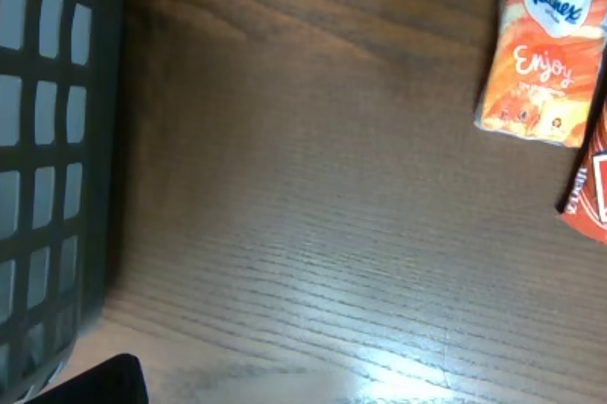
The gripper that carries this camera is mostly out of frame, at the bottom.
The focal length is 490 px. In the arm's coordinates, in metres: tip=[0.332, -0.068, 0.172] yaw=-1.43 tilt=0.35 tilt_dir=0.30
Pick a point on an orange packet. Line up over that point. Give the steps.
Orange packet: pixel (556, 9)
Going straight down, the gripper lands at: (393, 233)
Error right in the picture ~ 0.073 m
Error up in the picture ~ 0.111 m
Picture right, in the arm's axes = (cos(yaw), sin(yaw)) = (cos(-1.43), sin(-1.43)) = (0.140, -0.990)
Picture up, in the arm's axes = (-sin(yaw), cos(yaw)) = (0.990, 0.140)
Move = error right * picture right + error up * picture up = 0.073 * (0.140, -0.990) + 0.111 * (0.990, 0.140) = (0.120, -0.057) m
Target = tip + move = (0.332, -0.068) + (0.120, -0.057) = (0.452, -0.125) m
Distance to move = sqrt(0.120**2 + (-0.057)**2) = 0.133 m
Lined up before the move (within 0.02 m)? 0.133 >= 0.02, so no
